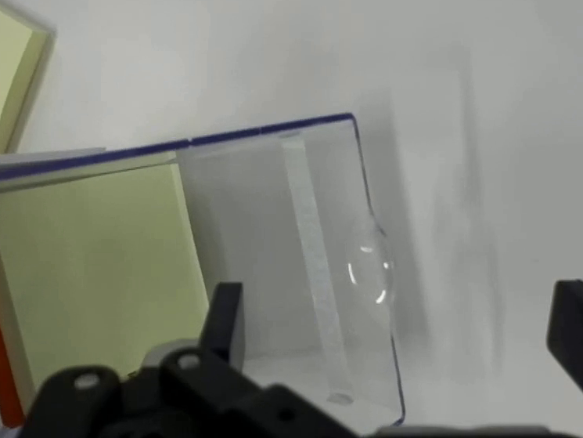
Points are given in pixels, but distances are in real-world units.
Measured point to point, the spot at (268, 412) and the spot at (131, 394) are 35 millimeters apart.
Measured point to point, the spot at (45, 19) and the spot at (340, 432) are 249 millimeters apart.
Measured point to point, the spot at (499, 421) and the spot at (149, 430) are 170 millimeters apart.
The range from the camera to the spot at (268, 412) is 92 millimeters.
